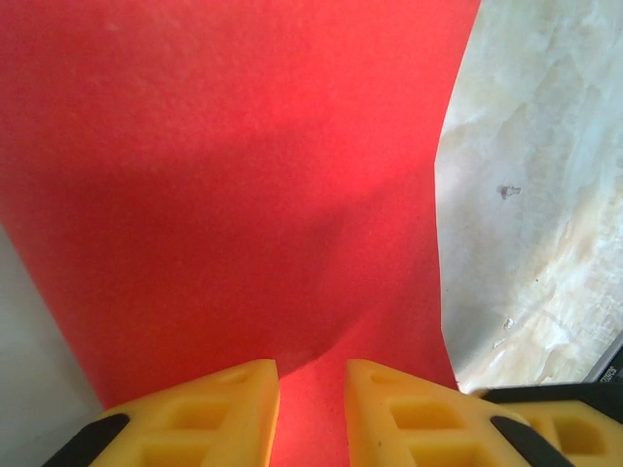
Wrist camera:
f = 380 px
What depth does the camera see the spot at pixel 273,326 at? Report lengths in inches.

Looks like 3.4 in.

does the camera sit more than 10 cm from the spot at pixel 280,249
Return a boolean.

False

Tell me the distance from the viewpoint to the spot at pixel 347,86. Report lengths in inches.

Maybe 3.2 in.

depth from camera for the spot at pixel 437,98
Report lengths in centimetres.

The camera is 10.2 cm from the spot at pixel 437,98.

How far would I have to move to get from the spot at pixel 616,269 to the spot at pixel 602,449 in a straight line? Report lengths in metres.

My estimate is 0.260 m.

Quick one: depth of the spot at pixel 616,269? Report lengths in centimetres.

The depth is 28.3 cm.

